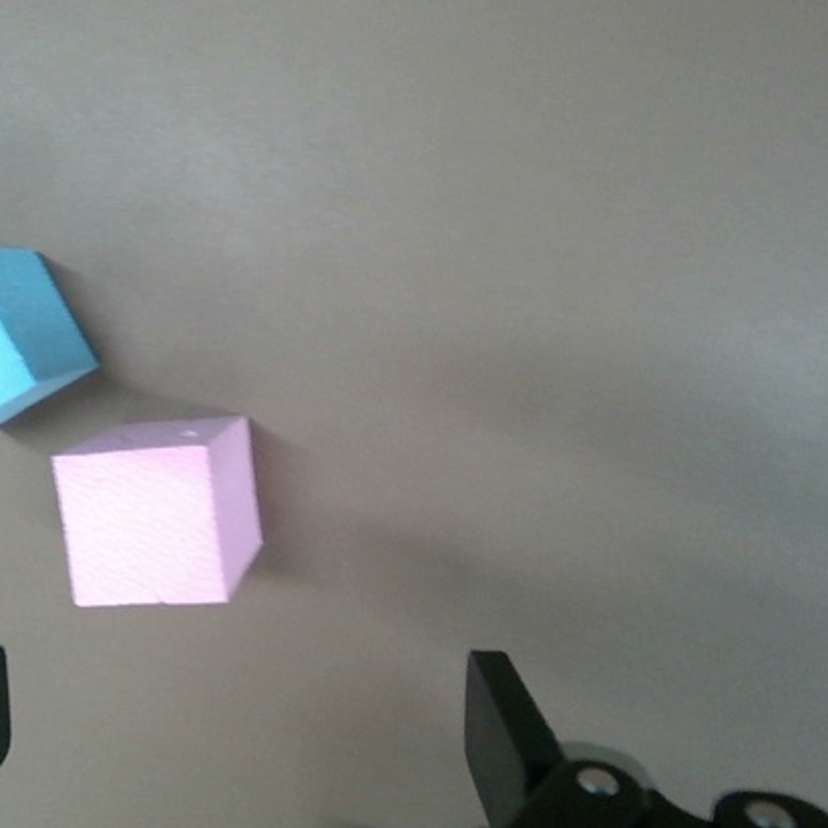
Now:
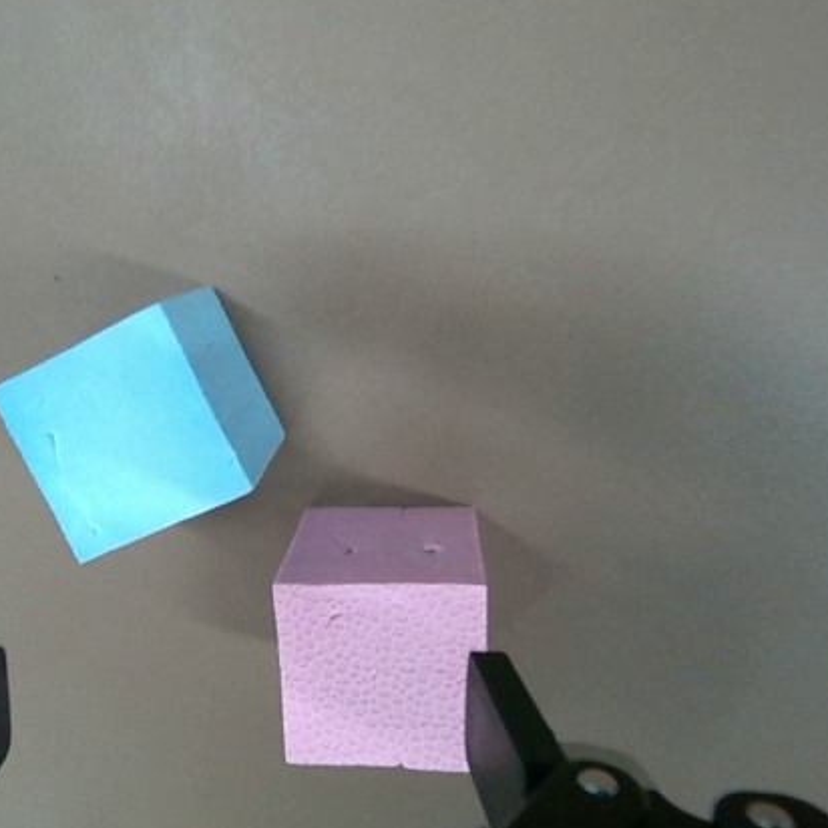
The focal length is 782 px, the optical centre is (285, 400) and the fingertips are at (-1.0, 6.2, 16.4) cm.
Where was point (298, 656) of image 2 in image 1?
[75, 514]
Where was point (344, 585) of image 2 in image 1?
[105, 454]
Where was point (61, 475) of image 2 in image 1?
out of view
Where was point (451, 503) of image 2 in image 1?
[227, 413]
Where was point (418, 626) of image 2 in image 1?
[160, 483]
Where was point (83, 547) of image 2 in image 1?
out of view
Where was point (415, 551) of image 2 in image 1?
[173, 436]
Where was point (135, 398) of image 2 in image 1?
out of view
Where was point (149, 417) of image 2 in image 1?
out of view
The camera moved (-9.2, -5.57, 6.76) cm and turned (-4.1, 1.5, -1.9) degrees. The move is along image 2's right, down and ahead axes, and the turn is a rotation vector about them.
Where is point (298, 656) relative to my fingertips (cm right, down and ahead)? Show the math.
Same point in image 1: (75, 514)
Lens distortion: small
Corrected for the turn = (75, 514) rotated by (4.1, -1.5, 1.9) degrees = (52, 451)
Parallax in x = 52 - 298 = -246 px
Pixels from centre = 52 - 285 = -233 px
Depth = (focal length * move right - pixels from centre * move ahead) / parallax = (782 * (-9.2) - (-233) * 6.76) / (-246) = (-7194.4 - (-1575.08)) / (-246) = -5619.32 / (-246) = 22.8 cm
Right of the camera = (x - centre x) * depth / focal length = (298 - 285) * 22.8 / 782 = 0.4 cm
Down from the camera = (y - centre y) * depth / focal length = (656 - 400) * 22.8 / 782 = 7.5 cm
From the fingertips = (right, down, depth) - fingertips = (0.4, 7.5, 22.8) - (-1.0, 6.2, 16.4) = (1.4, 1.3, 6.4) cm
Between the fingers? no
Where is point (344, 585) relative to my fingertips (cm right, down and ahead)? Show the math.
Same point in image 1: (105, 454)
Lens distortion: small
Corrected for the turn = (105, 454) rotated by (4.1, -1.5, 1.9) degrees = (83, 392)
Parallax in x = 83 - 344 = -261 px
Pixels from centre = 83 - 285 = -202 px
Depth = (focal length * move right - pixels from centre * move ahead) / parallax = (782 * (-9.2) - (-202) * 6.76) / (-261) = (-7194.4 - (-1365.52)) / (-261) = -5828.88 / (-261) = 22.3 cm
Right of the camera = (x - centre x) * depth / focal length = (344 - 285) * 22.3 / 782 = 1.7 cm
Down from the camera = (y - centre y) * depth / focal length = (585 - 400) * 22.3 / 782 = 5.3 cm
From the fingertips = (right, down, depth) - fingertips = (1.7, 5.3, 22.3) - (-1.0, 6.2, 16.4) = (2.7, -0.9, 5.9) cm
Between the fingers? no
